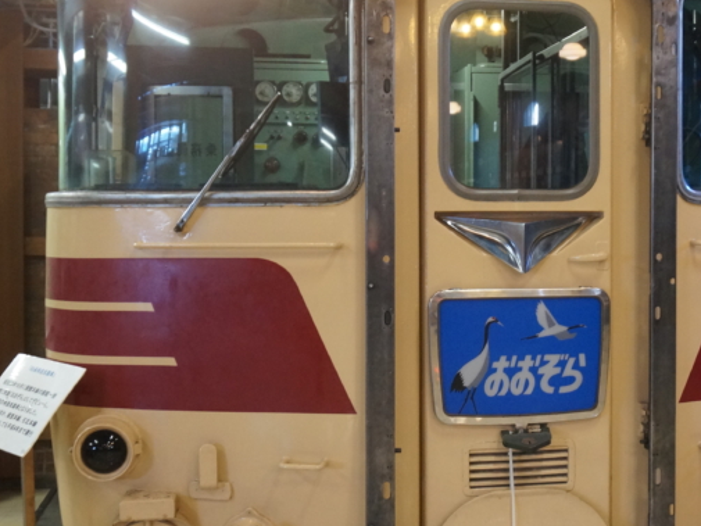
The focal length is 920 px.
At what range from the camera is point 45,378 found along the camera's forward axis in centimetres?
314

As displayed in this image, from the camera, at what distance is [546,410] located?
2.92 metres

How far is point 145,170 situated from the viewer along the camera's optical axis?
3030mm

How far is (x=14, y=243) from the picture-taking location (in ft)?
18.7

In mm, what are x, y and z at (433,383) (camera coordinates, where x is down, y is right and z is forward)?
(384, 268, 2916)

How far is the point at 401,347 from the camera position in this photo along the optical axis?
2948 mm

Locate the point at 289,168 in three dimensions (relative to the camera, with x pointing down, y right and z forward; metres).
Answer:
(-0.30, -0.19, 2.95)

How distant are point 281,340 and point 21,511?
3.30 meters

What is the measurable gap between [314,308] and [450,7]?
1.05m

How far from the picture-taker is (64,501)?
10.6ft

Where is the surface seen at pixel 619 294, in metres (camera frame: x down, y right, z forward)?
(0.11, 0.89, 2.95)

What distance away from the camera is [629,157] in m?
2.93

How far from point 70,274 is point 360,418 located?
3.48ft

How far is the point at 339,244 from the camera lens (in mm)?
2896

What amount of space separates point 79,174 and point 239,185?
1.84ft

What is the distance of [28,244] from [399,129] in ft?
11.5

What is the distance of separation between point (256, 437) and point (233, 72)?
116 centimetres

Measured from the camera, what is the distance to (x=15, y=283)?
5697mm
